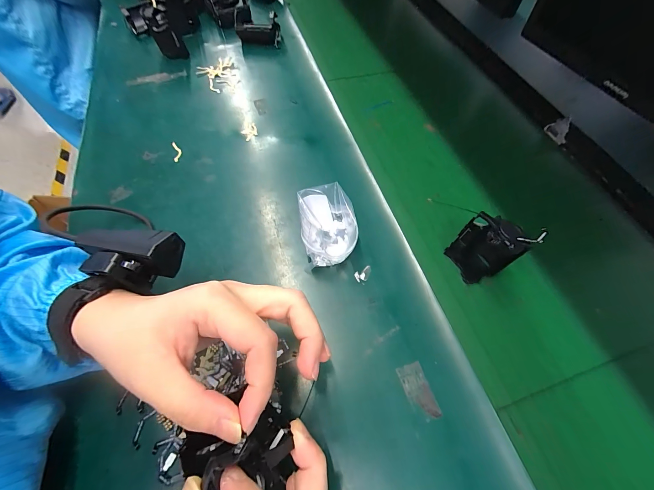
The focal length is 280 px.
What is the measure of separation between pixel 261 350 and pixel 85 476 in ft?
0.662

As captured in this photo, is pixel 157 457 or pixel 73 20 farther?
pixel 73 20

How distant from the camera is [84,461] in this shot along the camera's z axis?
0.695 ft

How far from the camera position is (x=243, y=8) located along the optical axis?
0.528 metres

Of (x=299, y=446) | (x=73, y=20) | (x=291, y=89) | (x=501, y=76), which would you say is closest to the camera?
(x=299, y=446)

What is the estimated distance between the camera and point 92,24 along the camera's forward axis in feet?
2.239

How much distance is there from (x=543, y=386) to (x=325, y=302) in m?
0.210

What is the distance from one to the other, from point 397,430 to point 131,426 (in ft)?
0.702

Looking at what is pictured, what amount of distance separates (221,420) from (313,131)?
1.151 ft

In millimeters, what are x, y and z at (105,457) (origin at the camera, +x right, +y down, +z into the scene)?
(-172, 164, 213)

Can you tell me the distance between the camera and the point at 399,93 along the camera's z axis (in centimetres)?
45.4

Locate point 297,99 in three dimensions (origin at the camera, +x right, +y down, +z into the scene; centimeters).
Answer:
(-4.3, -21.6, 40.9)

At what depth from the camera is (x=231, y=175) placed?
0.351m

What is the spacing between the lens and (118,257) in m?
0.191

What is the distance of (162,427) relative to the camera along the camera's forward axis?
22.1 centimetres

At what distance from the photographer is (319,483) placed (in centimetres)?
13.8

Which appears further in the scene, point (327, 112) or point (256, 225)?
point (327, 112)

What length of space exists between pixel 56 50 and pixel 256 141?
0.689 m

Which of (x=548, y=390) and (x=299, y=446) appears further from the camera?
(x=548, y=390)

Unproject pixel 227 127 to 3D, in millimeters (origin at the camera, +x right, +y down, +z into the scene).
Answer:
(-143, -169, 395)

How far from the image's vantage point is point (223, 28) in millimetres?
526

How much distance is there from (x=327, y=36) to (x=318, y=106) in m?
0.313

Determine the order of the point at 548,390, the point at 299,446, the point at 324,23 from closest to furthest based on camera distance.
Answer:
1. the point at 299,446
2. the point at 548,390
3. the point at 324,23
